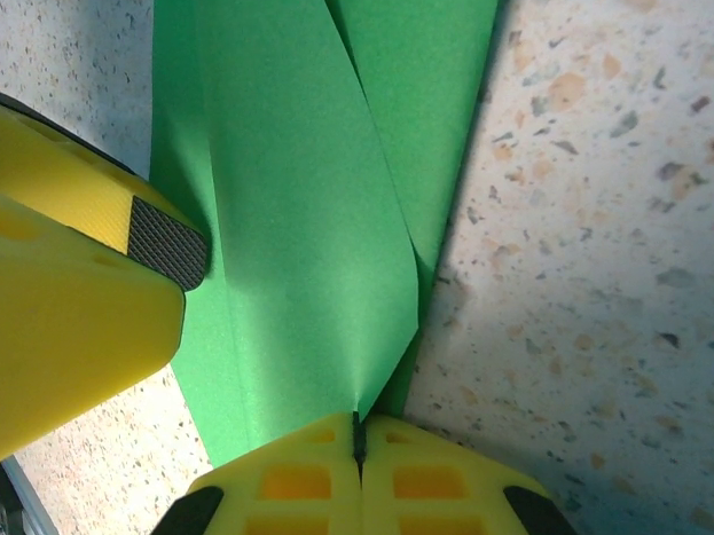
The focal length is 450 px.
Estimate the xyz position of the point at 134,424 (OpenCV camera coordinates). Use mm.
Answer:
(-87, 62, 174)

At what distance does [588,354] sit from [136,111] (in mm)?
134

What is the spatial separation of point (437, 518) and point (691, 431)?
0.117 ft

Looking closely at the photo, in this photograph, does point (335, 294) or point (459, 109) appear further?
point (335, 294)

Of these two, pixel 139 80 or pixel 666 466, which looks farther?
pixel 139 80

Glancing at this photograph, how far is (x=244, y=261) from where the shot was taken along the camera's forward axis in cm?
10.3

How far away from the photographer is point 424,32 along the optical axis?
2.74 inches

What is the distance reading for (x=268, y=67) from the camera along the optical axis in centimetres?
8.9

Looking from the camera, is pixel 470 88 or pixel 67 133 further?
pixel 67 133

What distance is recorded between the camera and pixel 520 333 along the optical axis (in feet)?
0.233

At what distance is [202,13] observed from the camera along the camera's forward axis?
0.325ft

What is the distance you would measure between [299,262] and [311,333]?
1.5 cm

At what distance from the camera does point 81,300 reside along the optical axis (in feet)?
0.202

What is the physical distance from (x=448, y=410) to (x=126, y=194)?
9.1 cm

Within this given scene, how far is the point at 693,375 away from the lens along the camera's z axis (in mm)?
57

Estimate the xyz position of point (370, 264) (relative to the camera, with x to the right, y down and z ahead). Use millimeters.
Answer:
(3, -1, 83)

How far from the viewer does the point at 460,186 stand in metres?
0.073

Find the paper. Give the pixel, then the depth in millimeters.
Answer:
(298, 221), 91 millimeters
